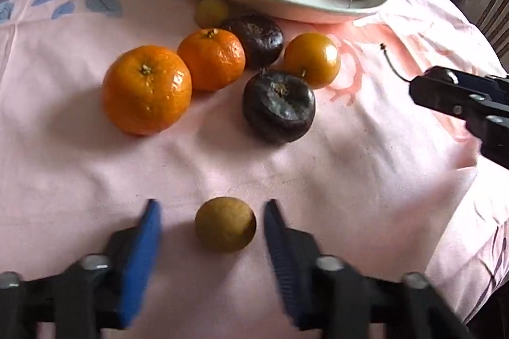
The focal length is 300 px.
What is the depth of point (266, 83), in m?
0.154
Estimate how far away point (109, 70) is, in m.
0.137
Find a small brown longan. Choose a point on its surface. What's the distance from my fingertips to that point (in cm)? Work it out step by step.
Where the fingertips would meet: at (209, 207), depth ~ 13.1 cm
Small brown longan: at (224, 223), depth ~ 11.1 cm
Forward = object depth - fingertip depth = 11.1 - 13.1 = -2.0 cm
Right of the fingertips ~ 0.6 cm
Down from the fingertips ~ 0.1 cm
Total distance = sqrt(forward**2 + right**2 + down**2) = sqrt((-2.0)**2 + 0.6**2 + 0.1**2) = 2.1 cm
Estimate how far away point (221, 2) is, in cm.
19.1
